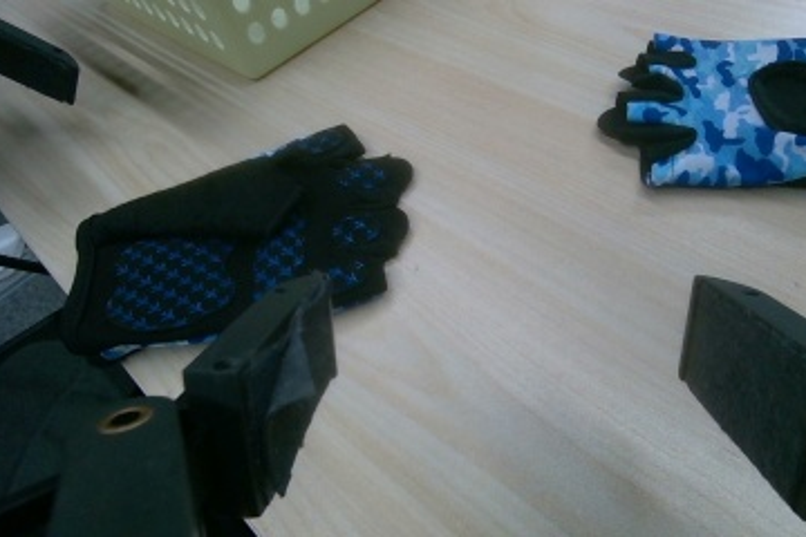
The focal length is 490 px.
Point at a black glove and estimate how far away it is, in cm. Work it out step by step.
Position in the image: (236, 253)
Edges: (75, 279), (398, 202)
Apparent span = √((398 - 75)² + (279 - 202)²) = 332 px
Real span ≈ 11.8 cm
Depth = focal length · real span / apparent span = 490 · 11.8 / 332 = 17.4 cm
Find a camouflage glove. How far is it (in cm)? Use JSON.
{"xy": [773, 106], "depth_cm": 18.1}
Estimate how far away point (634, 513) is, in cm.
12.1
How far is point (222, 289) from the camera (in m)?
0.165
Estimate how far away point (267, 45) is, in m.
0.247
